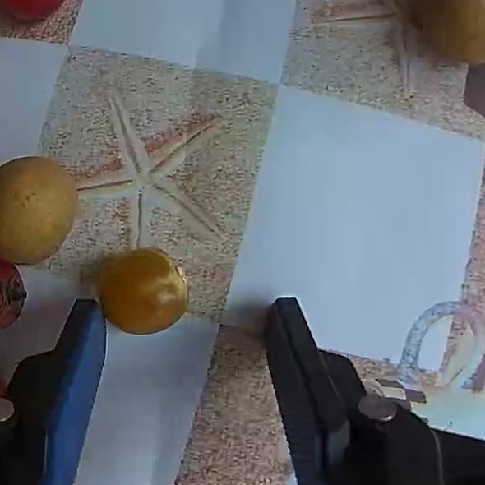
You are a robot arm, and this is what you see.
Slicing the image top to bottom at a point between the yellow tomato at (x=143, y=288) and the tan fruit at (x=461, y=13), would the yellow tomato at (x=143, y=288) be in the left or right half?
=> left
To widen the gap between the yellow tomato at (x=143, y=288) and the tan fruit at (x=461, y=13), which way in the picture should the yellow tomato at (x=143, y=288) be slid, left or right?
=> left
